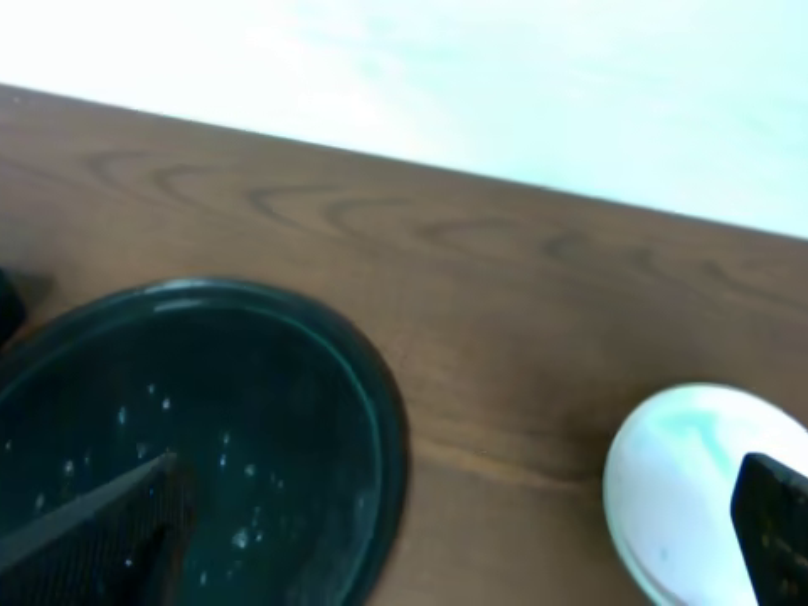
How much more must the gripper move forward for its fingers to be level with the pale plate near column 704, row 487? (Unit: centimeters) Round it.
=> 25 cm
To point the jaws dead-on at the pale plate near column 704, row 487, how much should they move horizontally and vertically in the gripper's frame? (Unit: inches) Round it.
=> 8 in right, 9 in down
